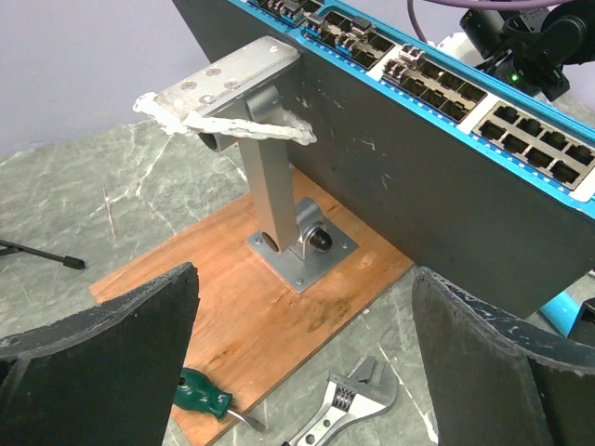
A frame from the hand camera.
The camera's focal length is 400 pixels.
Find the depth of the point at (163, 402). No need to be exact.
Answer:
5 inches
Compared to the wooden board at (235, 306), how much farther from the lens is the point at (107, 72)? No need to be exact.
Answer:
6 inches
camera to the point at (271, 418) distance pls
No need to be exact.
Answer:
15 inches
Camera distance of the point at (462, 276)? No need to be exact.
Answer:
15 inches
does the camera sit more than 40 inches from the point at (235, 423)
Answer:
no
